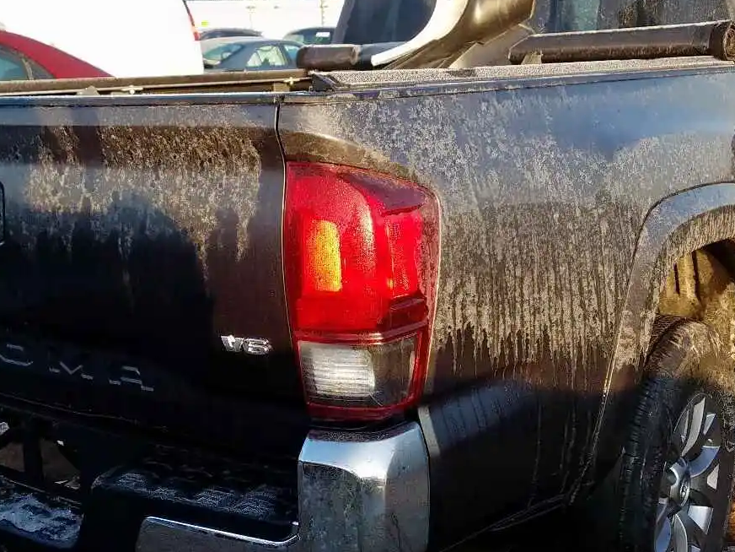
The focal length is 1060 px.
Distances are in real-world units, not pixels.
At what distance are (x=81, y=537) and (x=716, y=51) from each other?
2367 mm

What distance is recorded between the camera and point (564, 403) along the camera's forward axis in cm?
226

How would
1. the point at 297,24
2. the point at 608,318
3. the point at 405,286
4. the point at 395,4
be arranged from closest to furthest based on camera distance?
the point at 405,286
the point at 608,318
the point at 395,4
the point at 297,24

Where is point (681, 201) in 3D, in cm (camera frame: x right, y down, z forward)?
(77, -18, 262)

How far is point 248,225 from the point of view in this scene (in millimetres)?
1927

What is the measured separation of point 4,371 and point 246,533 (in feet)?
2.67

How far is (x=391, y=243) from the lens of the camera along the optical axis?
1.85 metres

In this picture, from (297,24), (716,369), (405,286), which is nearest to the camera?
(405,286)

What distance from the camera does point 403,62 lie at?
3084 millimetres

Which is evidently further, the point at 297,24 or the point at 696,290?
the point at 297,24

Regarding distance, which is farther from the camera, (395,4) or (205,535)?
(395,4)

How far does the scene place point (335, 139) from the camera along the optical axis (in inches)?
72.3

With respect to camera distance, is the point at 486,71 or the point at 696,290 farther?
the point at 696,290

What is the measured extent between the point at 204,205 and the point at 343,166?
11.9 inches

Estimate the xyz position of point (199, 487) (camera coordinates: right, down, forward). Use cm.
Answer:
(-33, 42, 208)

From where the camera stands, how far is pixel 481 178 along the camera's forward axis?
2034 mm

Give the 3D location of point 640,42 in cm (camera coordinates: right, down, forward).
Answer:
(86, -73, 338)

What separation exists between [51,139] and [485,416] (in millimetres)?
1051

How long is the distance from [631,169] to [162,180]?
1.08 m

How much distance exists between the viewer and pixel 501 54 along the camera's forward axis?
3.47 m

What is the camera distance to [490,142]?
2076mm

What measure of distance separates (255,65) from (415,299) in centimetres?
1595

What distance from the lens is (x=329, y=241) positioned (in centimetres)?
184
